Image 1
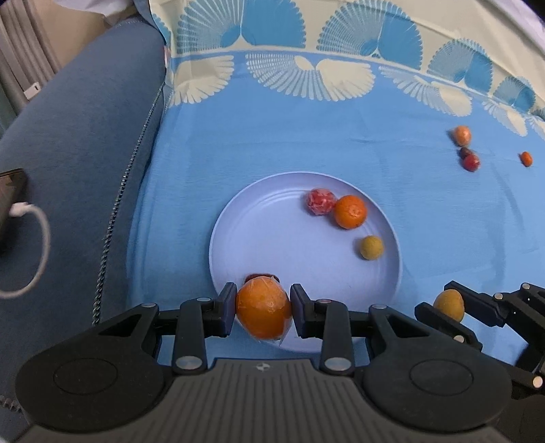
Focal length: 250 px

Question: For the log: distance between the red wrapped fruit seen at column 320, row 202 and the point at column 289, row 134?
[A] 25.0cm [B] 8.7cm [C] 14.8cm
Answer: C

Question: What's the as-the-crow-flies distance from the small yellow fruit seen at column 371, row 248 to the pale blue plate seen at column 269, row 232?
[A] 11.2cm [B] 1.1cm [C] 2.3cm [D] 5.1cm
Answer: A

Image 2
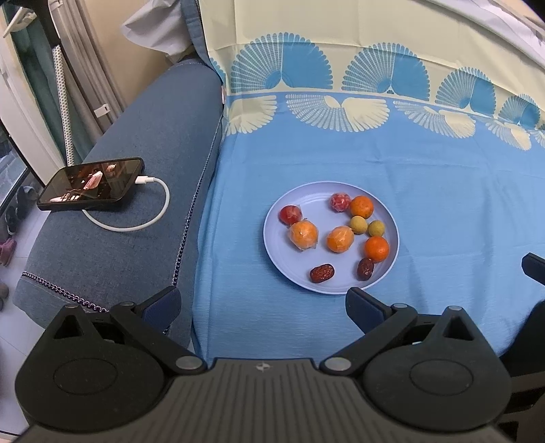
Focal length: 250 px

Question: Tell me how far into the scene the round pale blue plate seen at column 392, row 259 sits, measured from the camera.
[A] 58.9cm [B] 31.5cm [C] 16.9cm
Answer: B

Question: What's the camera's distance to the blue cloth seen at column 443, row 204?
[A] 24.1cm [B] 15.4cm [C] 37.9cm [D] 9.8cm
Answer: C

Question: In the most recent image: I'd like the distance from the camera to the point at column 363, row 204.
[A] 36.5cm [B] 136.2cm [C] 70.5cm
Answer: A

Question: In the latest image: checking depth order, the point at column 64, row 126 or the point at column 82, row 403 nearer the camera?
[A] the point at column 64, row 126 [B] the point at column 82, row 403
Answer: B

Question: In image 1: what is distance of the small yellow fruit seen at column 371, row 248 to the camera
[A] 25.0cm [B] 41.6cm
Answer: A

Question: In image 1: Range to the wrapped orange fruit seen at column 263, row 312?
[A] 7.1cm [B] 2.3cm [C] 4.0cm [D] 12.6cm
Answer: D

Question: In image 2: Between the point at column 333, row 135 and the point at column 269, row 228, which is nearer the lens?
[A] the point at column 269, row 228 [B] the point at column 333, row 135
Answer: A

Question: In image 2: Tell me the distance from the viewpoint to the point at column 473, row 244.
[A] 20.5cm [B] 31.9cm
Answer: B

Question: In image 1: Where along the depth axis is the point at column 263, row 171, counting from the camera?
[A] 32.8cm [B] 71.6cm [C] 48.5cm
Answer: A

